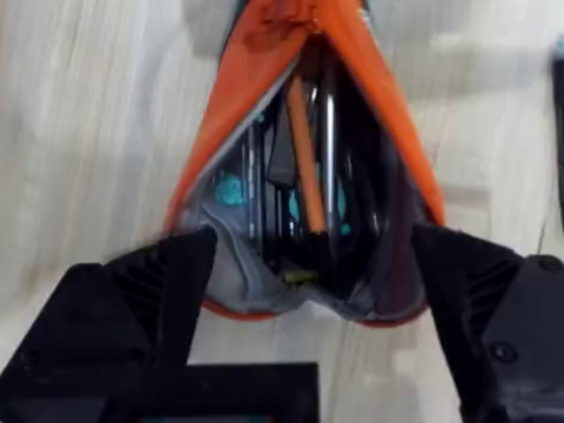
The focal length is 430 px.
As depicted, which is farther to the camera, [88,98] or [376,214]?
[88,98]

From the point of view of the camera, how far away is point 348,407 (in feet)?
0.97

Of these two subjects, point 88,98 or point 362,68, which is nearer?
point 362,68

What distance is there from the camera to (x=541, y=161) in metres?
0.30

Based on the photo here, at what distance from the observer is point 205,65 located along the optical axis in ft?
0.93

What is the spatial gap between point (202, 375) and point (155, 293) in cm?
5.0

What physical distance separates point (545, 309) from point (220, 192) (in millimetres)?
197

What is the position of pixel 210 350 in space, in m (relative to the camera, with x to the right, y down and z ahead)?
(-0.046, 0.092, 0.289)

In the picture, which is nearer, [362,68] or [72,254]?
[362,68]

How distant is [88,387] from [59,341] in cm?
2.1

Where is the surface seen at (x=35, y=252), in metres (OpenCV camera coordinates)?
(-0.154, 0.025, 0.281)

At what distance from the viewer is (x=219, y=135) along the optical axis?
215mm

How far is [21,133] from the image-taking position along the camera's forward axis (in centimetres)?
27.8

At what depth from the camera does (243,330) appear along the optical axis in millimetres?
290

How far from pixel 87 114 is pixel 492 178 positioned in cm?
27.6

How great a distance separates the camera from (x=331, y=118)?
0.24 metres

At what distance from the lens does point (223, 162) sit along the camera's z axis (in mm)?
275

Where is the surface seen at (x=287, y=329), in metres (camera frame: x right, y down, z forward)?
(0.004, 0.080, 0.292)

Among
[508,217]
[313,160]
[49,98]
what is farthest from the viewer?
[508,217]

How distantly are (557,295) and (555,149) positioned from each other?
0.22m

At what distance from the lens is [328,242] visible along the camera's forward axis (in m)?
0.25

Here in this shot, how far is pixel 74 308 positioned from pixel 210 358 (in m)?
0.17

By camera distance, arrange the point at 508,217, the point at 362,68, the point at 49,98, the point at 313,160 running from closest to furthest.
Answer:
the point at 362,68 → the point at 313,160 → the point at 49,98 → the point at 508,217
